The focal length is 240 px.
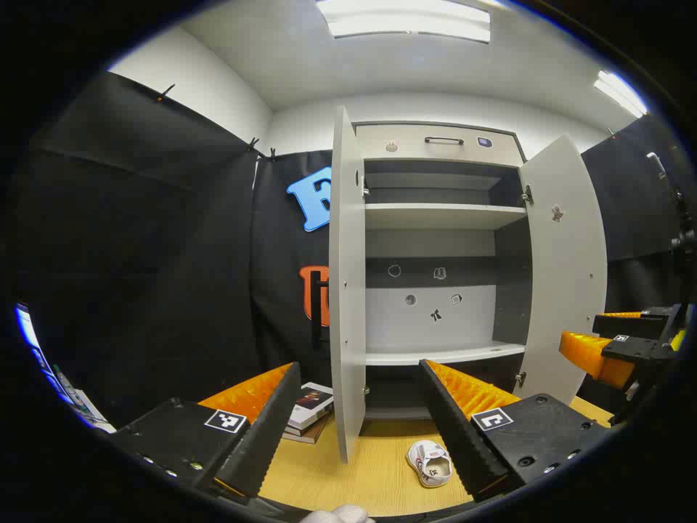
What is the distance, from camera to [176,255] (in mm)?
699

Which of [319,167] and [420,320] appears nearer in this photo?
[420,320]

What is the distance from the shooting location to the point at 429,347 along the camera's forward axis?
63.0cm

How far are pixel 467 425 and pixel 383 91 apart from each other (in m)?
1.928

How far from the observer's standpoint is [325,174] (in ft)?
3.153

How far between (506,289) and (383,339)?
412 millimetres

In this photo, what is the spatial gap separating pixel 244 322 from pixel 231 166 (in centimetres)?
83.2

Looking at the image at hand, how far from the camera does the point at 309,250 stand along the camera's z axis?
92.9 cm

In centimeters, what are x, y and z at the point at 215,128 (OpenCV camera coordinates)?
(-64.7, -71.2, 79.1)

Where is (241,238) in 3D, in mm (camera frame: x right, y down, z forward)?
(-487, -117, 970)

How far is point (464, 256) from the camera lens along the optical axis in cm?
65.9

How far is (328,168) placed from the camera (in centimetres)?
96.6

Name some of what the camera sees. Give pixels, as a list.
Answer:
- cabinet (442, 217)

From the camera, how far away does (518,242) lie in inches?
19.73

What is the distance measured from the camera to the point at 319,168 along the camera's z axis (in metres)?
0.978

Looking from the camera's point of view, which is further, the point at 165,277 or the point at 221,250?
the point at 221,250

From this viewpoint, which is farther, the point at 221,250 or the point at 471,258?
the point at 221,250

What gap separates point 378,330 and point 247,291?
0.624 meters
